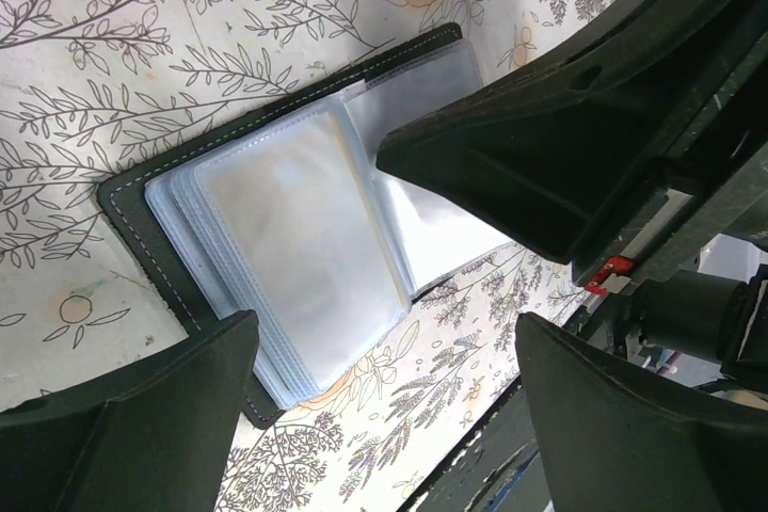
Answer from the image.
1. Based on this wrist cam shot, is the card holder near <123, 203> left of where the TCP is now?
yes
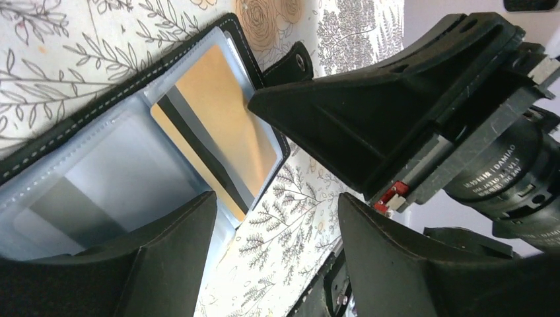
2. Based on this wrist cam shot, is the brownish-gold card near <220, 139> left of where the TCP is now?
yes
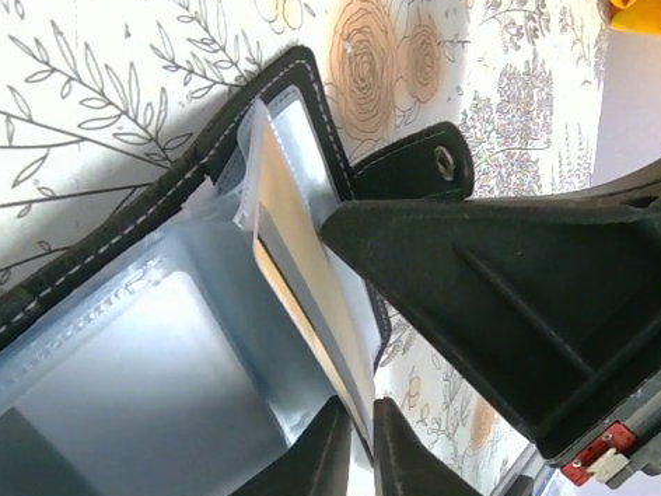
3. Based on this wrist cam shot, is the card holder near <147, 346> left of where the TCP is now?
yes
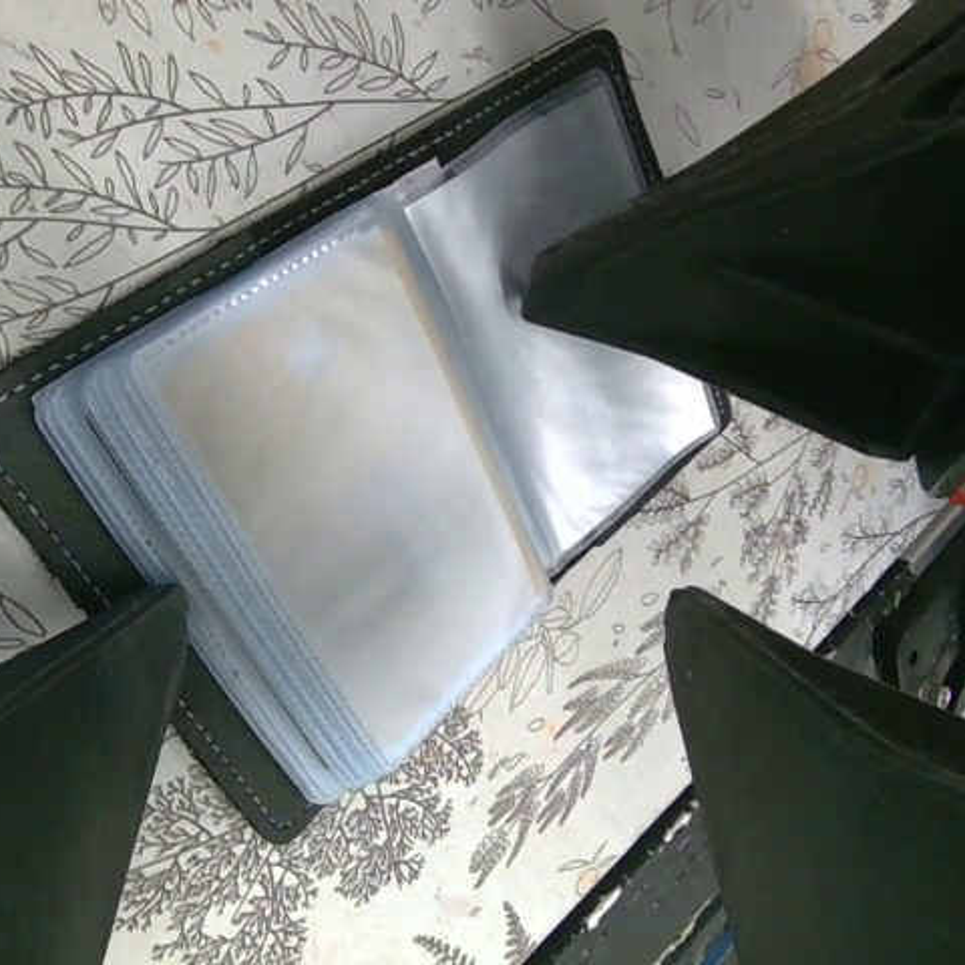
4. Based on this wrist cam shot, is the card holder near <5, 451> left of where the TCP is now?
yes
